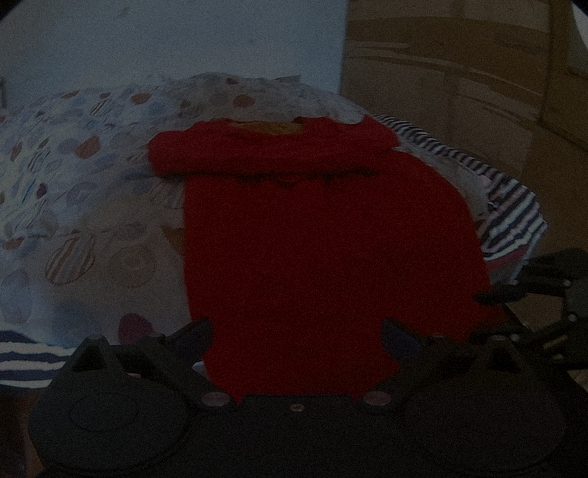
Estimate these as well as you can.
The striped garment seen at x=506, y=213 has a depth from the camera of 566 millimetres.
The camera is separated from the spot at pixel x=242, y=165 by 407 millimetres.
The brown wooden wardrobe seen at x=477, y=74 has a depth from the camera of 721 millimetres.
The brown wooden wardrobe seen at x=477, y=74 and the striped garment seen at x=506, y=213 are 628 millimetres apart.
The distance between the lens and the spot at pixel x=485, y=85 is 711 millimetres.
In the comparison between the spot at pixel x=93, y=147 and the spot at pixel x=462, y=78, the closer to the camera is the spot at pixel x=93, y=147.
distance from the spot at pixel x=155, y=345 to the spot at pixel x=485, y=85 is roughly 1192 millimetres
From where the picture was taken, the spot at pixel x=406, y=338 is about 110 millimetres away.
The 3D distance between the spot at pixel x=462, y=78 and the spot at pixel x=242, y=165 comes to 1024 millimetres.
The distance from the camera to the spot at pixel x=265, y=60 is 1356 millimetres.
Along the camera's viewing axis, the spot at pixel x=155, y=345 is 85 millimetres out.
